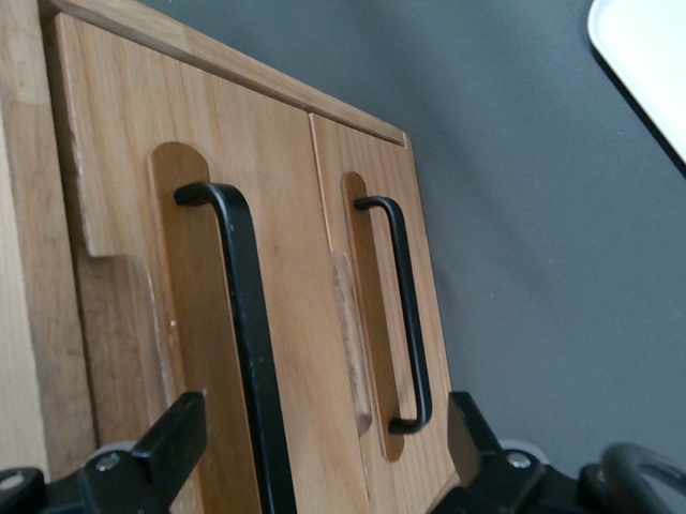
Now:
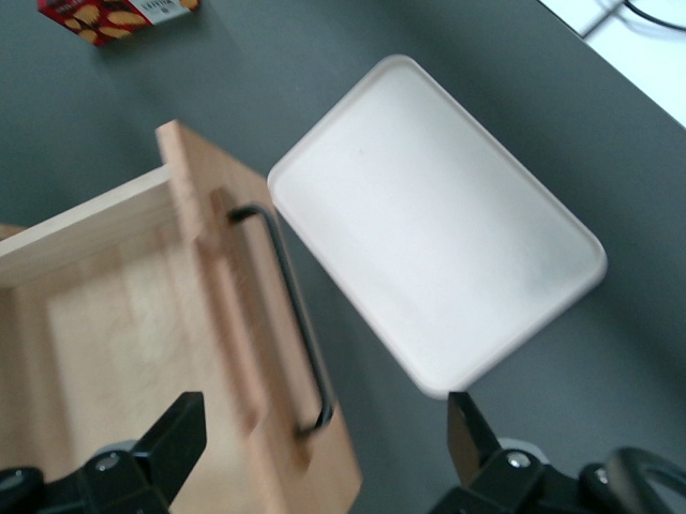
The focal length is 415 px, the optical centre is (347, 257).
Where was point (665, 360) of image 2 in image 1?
out of view
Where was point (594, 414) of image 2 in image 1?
out of view
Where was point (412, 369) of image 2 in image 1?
out of view
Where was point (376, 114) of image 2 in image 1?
out of view
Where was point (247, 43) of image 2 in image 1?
out of view
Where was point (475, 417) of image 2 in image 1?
on the gripper
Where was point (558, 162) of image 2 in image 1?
out of view
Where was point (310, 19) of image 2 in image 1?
out of view
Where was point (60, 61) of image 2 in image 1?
out of view
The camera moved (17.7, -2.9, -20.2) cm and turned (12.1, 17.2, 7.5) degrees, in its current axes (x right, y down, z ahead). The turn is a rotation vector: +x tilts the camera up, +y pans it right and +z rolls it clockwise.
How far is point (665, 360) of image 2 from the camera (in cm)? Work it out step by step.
Match in image 1: out of view, so can't triangulate
Depth by eye ≈ 45.2 cm
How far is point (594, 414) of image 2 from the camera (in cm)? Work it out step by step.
Match in image 1: out of view, so can't triangulate
Depth by eye ≈ 46.6 cm
